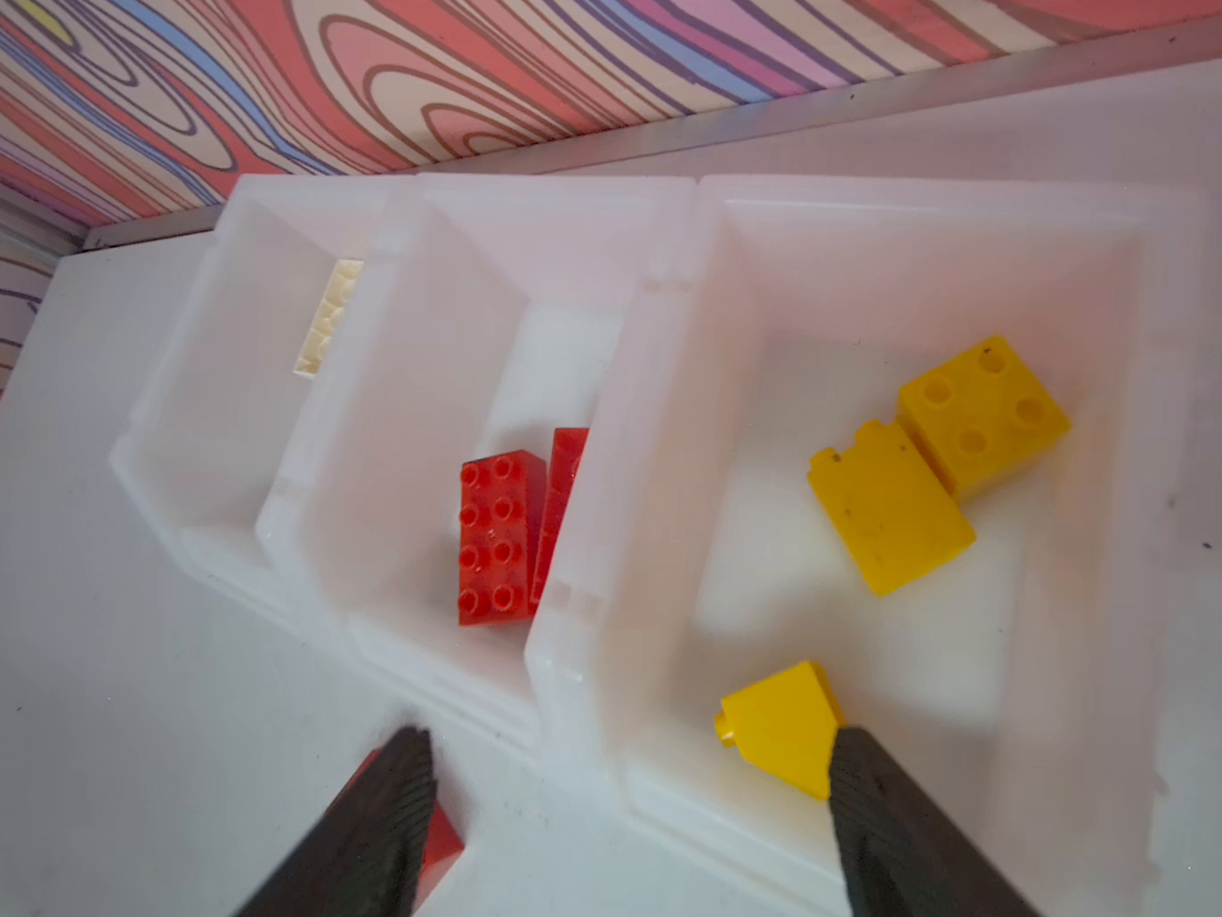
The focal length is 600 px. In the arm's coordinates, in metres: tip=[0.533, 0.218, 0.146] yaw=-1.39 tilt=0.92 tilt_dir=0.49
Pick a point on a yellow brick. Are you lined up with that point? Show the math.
Yellow brick: at (902, 527)
Going straight down, the gripper lands at: (747, 731)
Offset right in the picture ≈ 0.050 m
Offset up in the picture ≈ 0.052 m
Picture right, in the arm's axes = (cos(yaw), sin(yaw)) = (cos(-1.39), sin(-1.39)) = (0.180, -0.984)
Picture up, in the arm's axes = (-sin(yaw), cos(yaw)) = (0.984, 0.180)
Move = offset right × picture right + offset up × picture up = 0.050 × (0.180, -0.984) + 0.052 × (0.984, 0.180) = (0.060, -0.040) m
Target = tip + move = (0.533, 0.218) + (0.060, -0.040) = (0.593, 0.178) m
Length of the move = √(0.060² + (-0.040)²) = 0.072 m
Lined up (within 0.02 m)? 0.072 ≥ 0.02, so no
